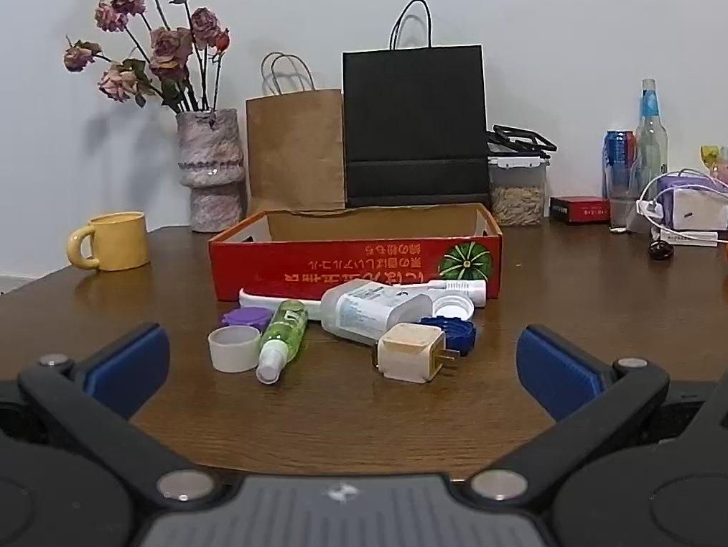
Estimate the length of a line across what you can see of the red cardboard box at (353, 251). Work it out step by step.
Physical size ~ 32.6 cm
Edge pixels: (210, 253), (501, 250)
Size in pixels = sqrt((501 - 210)**2 + (253 - 250)**2) = 291 px
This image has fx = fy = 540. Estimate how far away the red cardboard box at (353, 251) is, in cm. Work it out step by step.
Distance from the camera = focal length * physical size / size in pixels = 540 * 32.6 / 291 = 60.5 cm
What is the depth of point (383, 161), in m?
0.953
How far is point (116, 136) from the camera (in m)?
1.175
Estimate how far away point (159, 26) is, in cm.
110.1
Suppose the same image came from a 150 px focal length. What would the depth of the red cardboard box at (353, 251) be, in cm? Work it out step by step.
Distance from the camera = focal length * physical size / size in pixels = 150 * 32.6 / 291 = 16.8 cm
